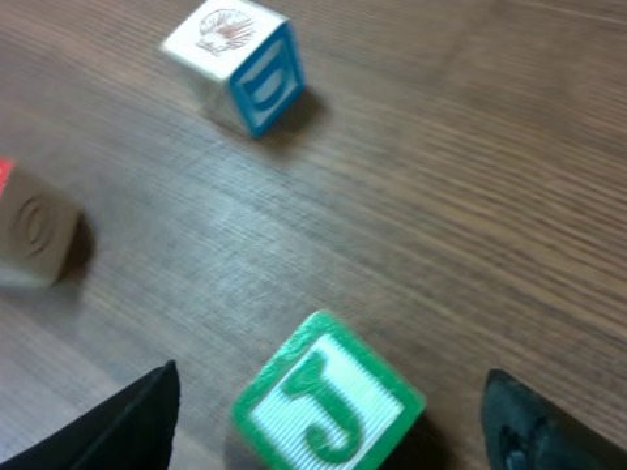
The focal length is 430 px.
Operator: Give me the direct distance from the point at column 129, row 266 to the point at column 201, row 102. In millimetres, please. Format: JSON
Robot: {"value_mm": 66}
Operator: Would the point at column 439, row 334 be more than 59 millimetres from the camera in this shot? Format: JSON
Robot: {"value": true}
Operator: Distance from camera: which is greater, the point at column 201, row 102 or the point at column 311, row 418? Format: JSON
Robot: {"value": "point at column 201, row 102"}
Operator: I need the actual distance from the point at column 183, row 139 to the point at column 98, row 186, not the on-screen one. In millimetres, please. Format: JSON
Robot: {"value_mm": 35}
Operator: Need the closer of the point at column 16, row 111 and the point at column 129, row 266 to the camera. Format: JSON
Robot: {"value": "point at column 129, row 266"}
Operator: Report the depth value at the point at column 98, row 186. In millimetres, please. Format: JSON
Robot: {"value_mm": 158}
